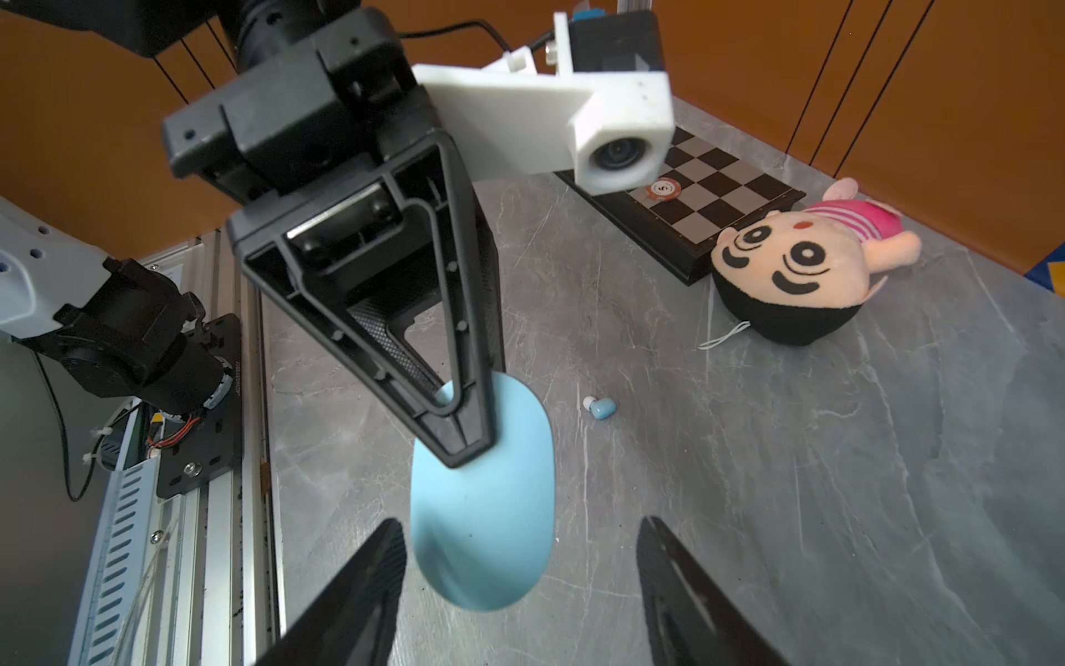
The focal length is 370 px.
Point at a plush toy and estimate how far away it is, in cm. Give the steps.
Location: (793, 267)
Edges: (724, 304), (903, 229)
Size in the image = sqrt((903 - 724)**2 + (304 - 229)**2) = 194 px
Physical size ~ 16.6 cm
Distance = focal length * physical size / size in the image = 370 * 16.6 / 194 = 31.7 cm
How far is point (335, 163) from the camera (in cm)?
10.0
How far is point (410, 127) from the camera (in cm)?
9.8
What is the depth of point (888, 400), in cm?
30.7
